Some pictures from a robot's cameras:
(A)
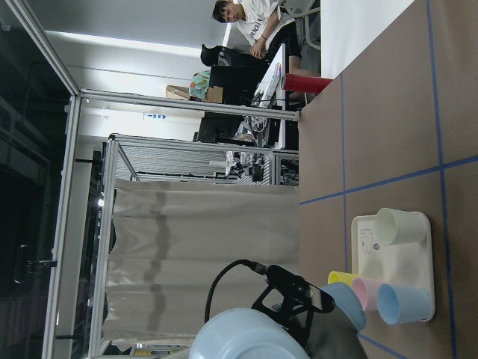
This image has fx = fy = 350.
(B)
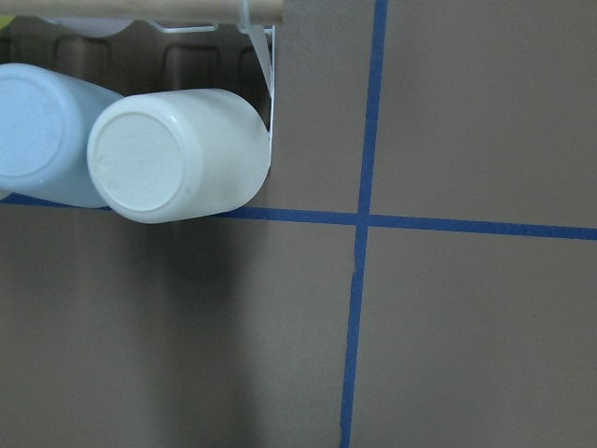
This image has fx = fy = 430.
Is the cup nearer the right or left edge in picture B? Left
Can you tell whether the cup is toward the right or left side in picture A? Right
